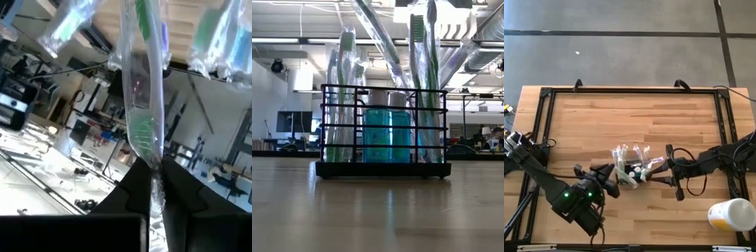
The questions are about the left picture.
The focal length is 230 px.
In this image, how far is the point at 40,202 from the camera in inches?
147.42

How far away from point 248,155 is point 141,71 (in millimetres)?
3266

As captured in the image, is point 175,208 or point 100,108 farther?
point 100,108

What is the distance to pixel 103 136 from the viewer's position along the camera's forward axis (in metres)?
4.217

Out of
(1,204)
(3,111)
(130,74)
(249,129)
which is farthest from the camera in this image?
(1,204)

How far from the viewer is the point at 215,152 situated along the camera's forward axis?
3.294m

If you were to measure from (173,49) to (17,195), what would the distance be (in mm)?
3927

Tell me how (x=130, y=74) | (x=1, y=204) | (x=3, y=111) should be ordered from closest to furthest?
1. (x=130, y=74)
2. (x=3, y=111)
3. (x=1, y=204)

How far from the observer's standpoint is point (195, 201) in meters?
0.062

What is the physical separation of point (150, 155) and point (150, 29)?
5.9 centimetres

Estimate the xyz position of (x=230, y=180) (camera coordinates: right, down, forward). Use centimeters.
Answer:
(144.9, 76.0, 304.5)

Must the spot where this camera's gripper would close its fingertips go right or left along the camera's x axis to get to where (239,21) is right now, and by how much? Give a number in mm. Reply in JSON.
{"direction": "right", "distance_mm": 71}

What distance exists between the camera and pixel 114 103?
162.01 inches

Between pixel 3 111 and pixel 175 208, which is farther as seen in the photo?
pixel 3 111

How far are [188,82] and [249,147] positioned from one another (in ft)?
3.836

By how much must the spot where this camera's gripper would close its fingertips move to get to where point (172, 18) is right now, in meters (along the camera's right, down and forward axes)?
(0.083, -0.246, 0.363)

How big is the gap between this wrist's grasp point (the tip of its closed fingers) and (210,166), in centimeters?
351.1

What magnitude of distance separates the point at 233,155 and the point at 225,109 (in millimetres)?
693

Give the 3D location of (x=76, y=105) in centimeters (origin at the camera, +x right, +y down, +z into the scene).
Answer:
(-100.0, -42.1, 469.7)

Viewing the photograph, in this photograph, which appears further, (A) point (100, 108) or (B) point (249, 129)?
(A) point (100, 108)

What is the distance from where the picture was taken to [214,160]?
3293 millimetres

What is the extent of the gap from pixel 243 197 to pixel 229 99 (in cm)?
131.6

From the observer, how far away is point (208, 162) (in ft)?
10.989

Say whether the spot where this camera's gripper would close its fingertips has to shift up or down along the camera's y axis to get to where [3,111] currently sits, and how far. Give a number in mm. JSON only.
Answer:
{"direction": "up", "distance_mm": 35}

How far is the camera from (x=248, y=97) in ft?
8.602

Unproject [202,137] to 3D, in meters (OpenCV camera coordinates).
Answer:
(1.186, 0.179, 3.438)

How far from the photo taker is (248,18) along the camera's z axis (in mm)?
169
